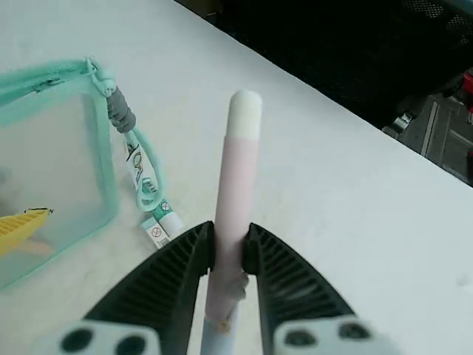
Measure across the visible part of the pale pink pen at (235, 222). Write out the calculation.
Physical span ~ 1.3 cm
Edge pixels: (214, 221), (249, 224)
Span in pixels = sqrt((249 - 214)**2 + (224 - 221)**2) = 35 px
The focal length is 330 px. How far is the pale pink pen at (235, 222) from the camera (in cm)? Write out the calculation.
Depth = focal length * physical span / span in pixels = 330 * 1.3 / 35 = 12.3 cm
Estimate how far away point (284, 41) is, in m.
0.560
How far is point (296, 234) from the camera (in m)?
0.405
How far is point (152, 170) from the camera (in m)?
0.380
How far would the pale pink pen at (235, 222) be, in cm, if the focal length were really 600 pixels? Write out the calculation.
Depth = focal length * physical span / span in pixels = 600 * 1.3 / 35 = 22.3 cm
